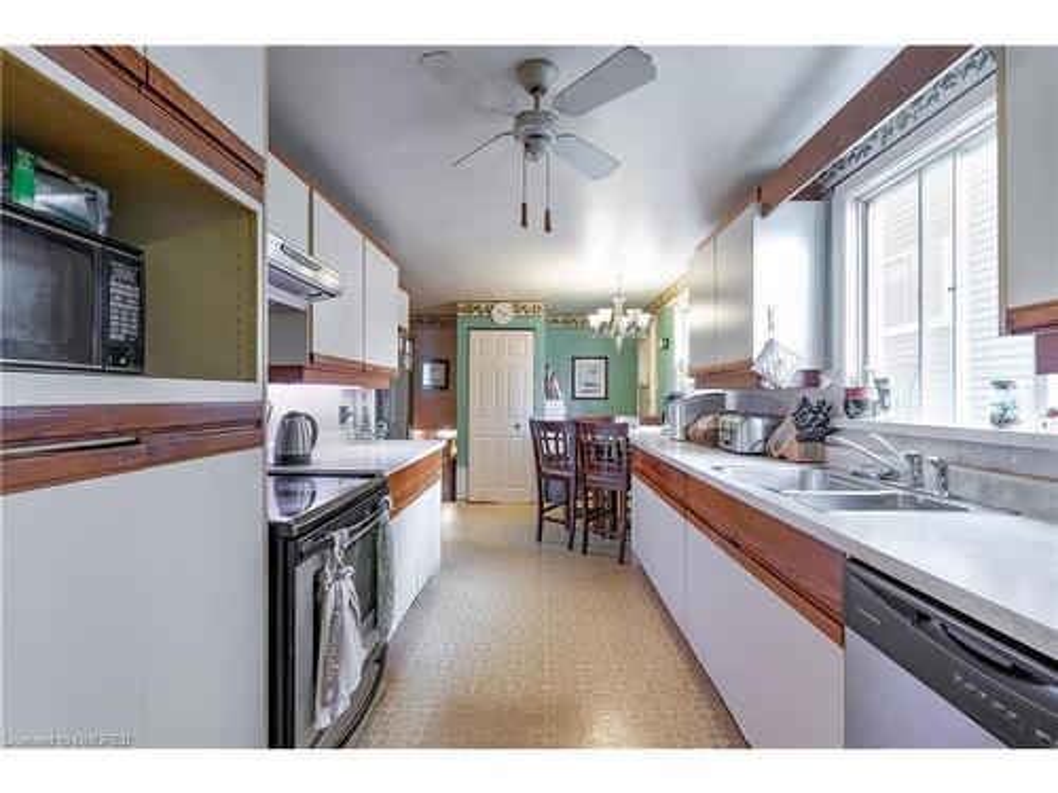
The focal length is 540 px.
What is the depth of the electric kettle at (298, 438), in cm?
252.5
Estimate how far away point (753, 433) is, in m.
2.885
